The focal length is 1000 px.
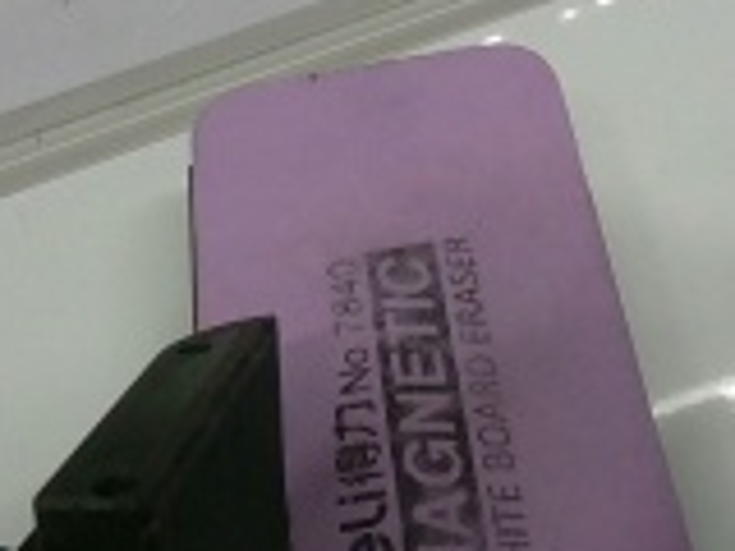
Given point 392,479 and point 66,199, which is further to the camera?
point 66,199

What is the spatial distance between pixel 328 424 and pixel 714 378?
6.5 centimetres

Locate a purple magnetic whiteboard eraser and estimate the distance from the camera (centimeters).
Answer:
(466,498), 9.5 centimeters

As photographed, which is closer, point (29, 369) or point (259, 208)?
point (259, 208)

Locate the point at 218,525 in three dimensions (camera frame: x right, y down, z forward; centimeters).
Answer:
(-1.1, 2.0, 7.9)

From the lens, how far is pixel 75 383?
0.154 metres

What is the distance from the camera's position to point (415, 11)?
0.609ft

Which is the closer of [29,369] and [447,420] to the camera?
[447,420]

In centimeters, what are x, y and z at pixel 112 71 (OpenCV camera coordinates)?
(-4.8, -3.9, 20.3)

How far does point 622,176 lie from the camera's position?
0.159 m

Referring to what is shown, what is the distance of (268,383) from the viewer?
9.2 cm

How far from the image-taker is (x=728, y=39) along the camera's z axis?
172 millimetres

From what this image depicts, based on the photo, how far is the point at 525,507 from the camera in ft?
0.308

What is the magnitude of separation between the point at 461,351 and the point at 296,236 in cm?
2.4

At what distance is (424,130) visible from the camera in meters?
0.122

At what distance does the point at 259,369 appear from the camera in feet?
0.296
